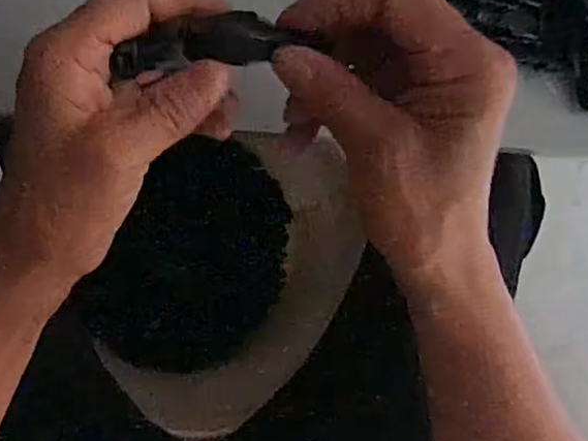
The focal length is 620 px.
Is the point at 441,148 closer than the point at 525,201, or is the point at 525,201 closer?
the point at 441,148

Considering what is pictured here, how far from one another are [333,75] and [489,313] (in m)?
0.110

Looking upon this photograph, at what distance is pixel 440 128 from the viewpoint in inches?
8.58

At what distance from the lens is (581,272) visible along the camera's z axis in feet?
3.305

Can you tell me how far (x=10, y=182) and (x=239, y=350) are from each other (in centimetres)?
32.3

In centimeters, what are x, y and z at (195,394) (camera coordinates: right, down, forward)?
(-7.8, 13.5, 49.5)

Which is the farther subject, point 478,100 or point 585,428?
point 585,428

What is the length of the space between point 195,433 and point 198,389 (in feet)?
0.105

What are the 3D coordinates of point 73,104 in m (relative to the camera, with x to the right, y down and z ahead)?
(-0.076, -0.040, 0.206)

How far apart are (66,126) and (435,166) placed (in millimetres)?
128

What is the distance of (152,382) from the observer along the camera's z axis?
0.482 meters

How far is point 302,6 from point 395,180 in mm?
71

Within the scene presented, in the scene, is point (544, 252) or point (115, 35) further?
point (544, 252)

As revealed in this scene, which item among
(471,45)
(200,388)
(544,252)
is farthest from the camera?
(544,252)

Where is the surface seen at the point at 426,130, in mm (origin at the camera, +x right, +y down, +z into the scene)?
(45, -31, 219)

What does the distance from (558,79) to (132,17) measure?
0.241 m

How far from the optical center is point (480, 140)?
222 mm

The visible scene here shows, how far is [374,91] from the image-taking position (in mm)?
222

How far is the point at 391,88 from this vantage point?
219 mm

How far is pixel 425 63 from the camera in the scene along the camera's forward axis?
0.212m

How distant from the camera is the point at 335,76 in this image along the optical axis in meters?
0.225

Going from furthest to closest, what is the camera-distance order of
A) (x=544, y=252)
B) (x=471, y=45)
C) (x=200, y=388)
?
1. (x=544, y=252)
2. (x=200, y=388)
3. (x=471, y=45)

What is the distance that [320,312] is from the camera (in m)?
0.515
